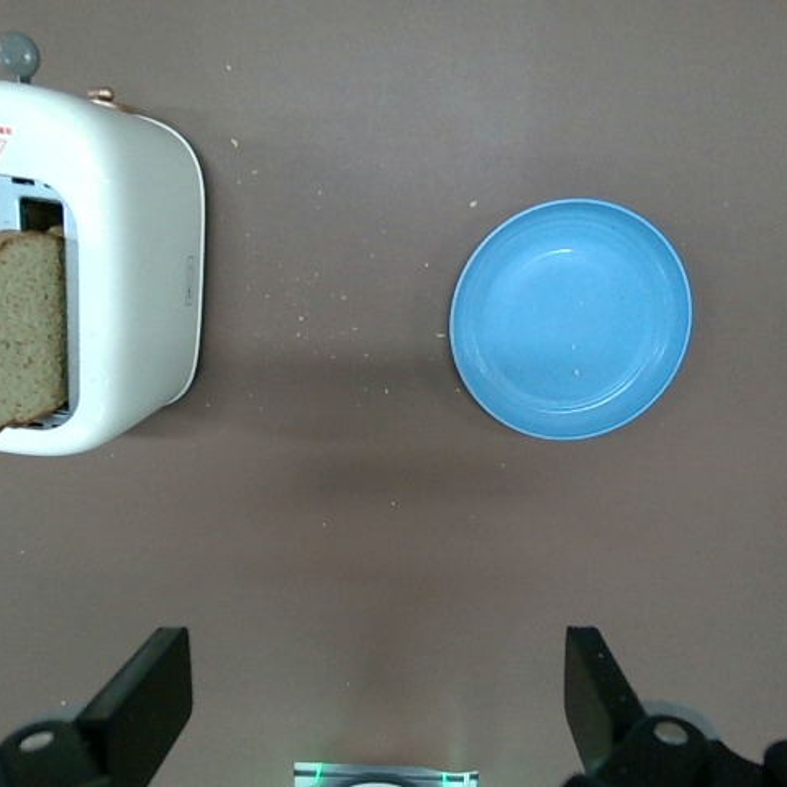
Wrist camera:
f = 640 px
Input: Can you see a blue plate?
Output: Yes.
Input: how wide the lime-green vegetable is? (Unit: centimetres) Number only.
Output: Lime-green vegetable not visible.
